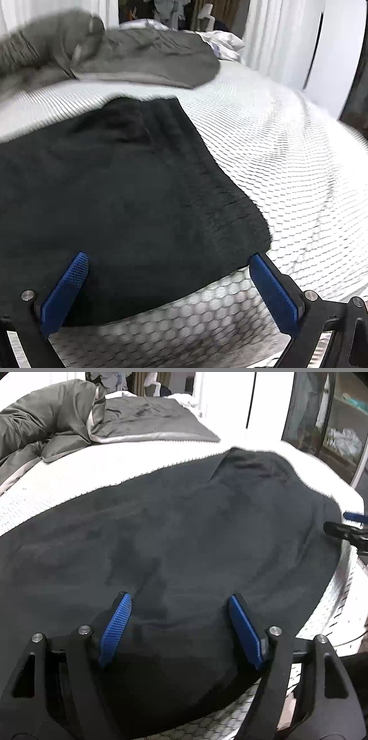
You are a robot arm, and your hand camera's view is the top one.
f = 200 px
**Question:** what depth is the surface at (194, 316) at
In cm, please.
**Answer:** Roughly 9.8 cm

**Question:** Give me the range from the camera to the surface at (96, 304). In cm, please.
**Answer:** Roughly 8.9 cm

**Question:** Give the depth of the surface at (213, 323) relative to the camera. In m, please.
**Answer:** Roughly 0.096 m

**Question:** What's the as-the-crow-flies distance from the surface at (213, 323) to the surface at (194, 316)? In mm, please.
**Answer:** Roughly 13 mm

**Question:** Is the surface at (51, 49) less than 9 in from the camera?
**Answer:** No

